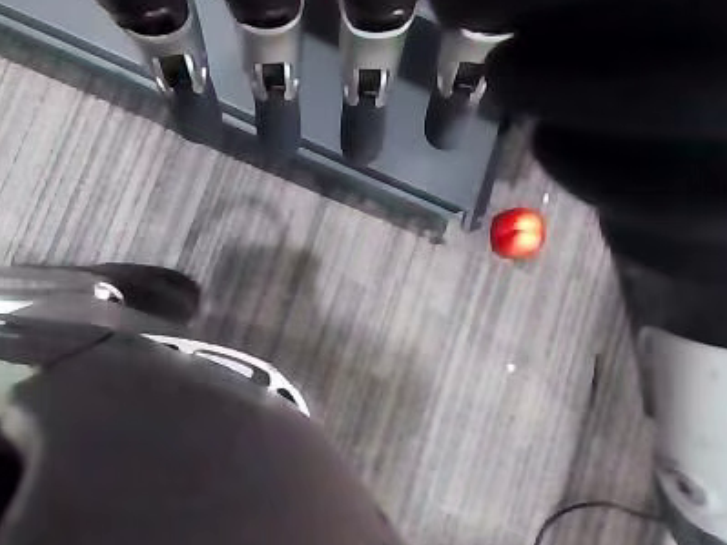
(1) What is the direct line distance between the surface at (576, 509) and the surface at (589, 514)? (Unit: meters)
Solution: About 0.019 meters, straight-line.
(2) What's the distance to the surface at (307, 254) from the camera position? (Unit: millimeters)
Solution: I'd estimate 602 millimeters.
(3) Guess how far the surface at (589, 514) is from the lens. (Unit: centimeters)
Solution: 67.5 centimeters from the camera.
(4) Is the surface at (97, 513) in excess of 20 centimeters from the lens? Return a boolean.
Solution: false
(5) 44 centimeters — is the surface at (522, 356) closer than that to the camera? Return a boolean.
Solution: false
